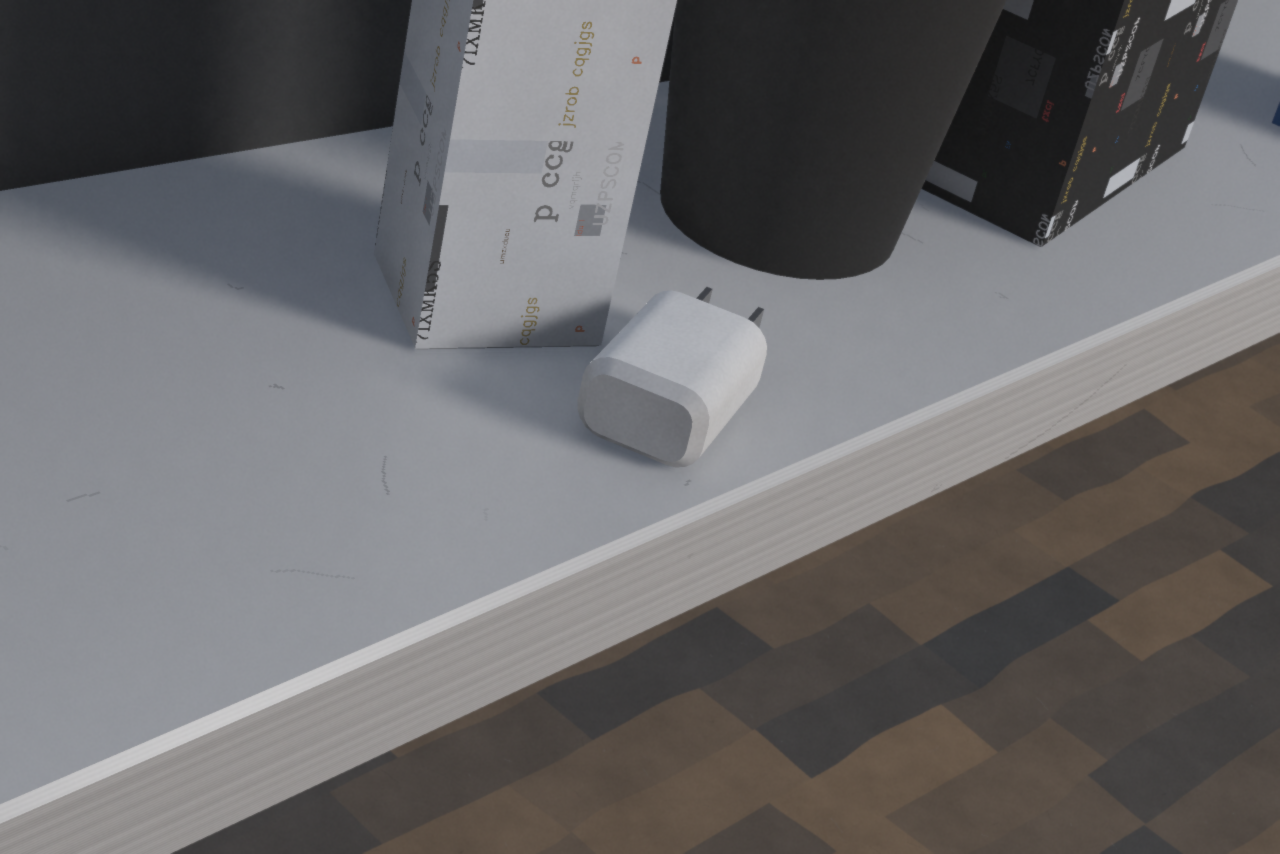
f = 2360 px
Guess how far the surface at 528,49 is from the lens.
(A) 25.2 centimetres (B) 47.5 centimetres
B
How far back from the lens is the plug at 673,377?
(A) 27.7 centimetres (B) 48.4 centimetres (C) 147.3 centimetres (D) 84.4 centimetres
B
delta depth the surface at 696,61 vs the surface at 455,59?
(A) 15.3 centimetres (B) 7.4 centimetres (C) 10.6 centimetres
B
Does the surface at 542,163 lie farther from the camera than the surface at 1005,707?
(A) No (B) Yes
A
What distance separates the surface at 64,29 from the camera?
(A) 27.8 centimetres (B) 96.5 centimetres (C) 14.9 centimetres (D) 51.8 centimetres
D
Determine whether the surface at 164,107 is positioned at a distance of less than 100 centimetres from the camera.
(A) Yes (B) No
A
